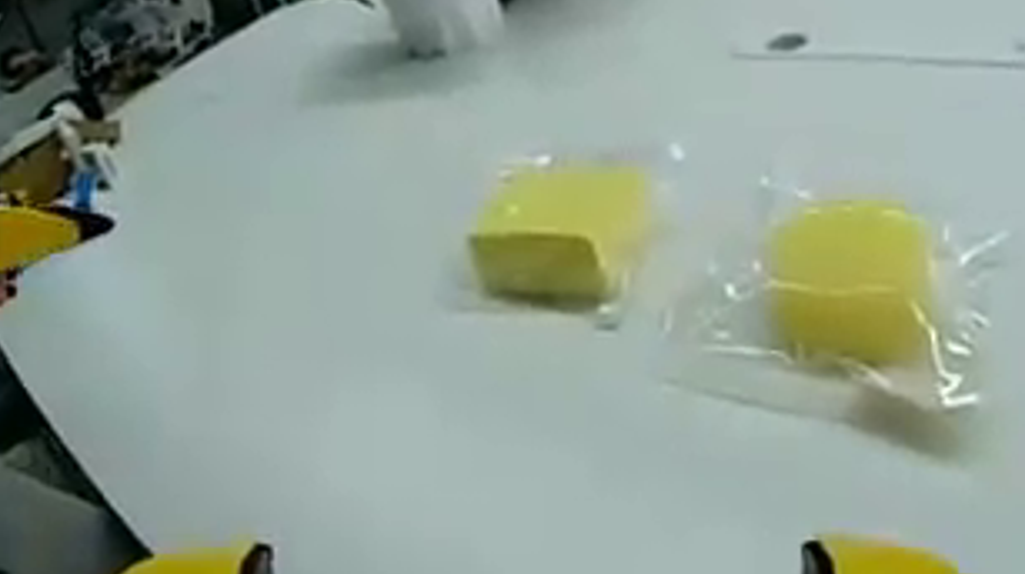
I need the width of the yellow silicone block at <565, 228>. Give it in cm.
9.8 centimetres

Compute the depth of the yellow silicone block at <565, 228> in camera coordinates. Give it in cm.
37.9 centimetres

